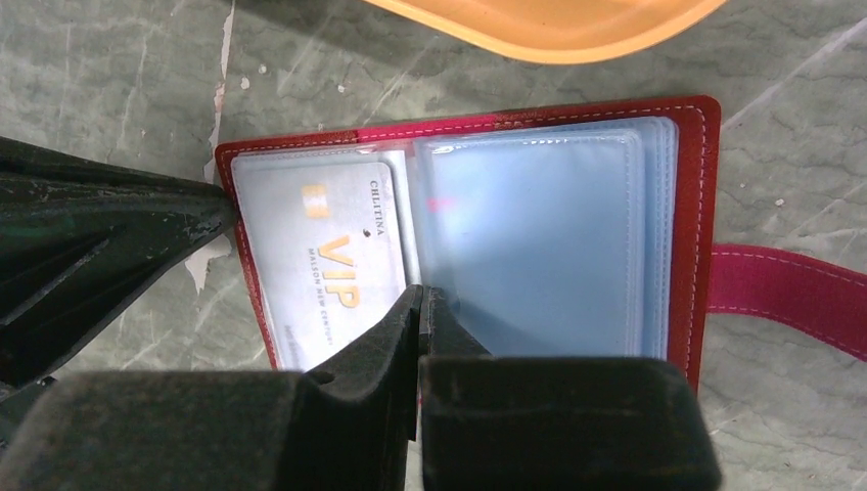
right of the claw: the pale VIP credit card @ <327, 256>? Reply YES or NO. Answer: NO
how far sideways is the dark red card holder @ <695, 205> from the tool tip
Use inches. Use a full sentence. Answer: Measured left/right from the fingertips, the dark red card holder @ <695, 205> sits 3.0 inches right.
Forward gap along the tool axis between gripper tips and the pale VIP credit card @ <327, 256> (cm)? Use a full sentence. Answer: For the fingertips to be even with the pale VIP credit card @ <327, 256>, the arm must advance 1.4 centimeters.
